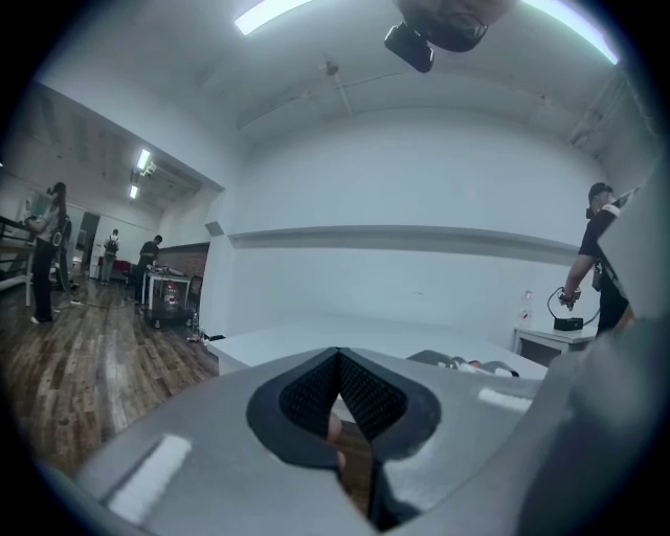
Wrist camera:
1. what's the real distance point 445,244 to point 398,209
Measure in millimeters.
Approx. 444 millimeters.
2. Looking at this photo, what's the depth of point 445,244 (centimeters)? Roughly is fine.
Approx. 105 centimeters.
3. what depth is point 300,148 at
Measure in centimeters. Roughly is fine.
Approx. 156 centimeters.
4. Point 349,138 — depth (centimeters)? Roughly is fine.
Approx. 135 centimeters.
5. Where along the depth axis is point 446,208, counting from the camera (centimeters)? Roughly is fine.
Approx. 96 centimeters.
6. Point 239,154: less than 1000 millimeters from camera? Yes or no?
No.
